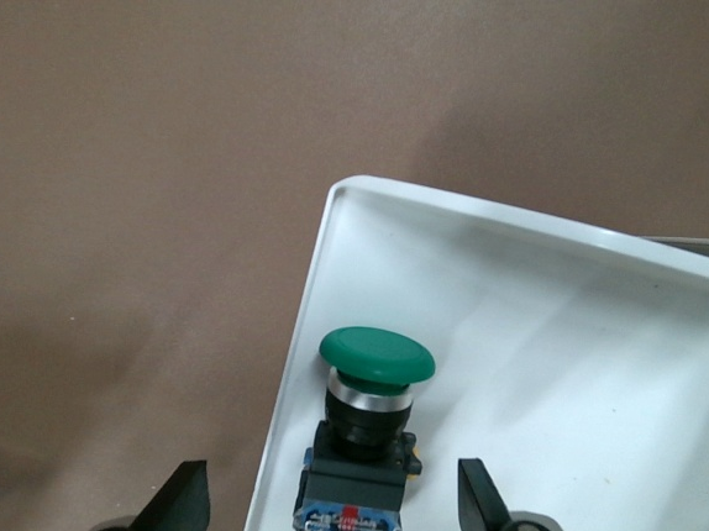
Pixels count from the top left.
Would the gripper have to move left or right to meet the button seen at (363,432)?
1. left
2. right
2
